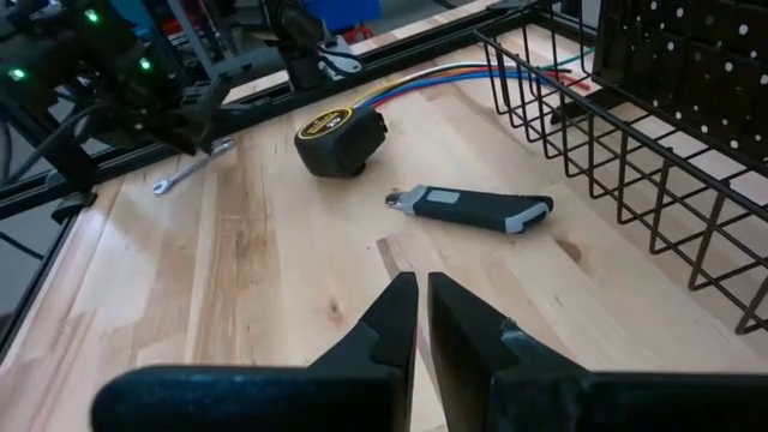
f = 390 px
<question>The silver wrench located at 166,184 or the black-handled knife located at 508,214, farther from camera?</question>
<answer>silver wrench</answer>
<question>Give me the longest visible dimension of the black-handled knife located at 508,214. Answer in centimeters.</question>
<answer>15</answer>
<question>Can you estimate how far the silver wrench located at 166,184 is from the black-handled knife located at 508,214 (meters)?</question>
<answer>0.44</answer>
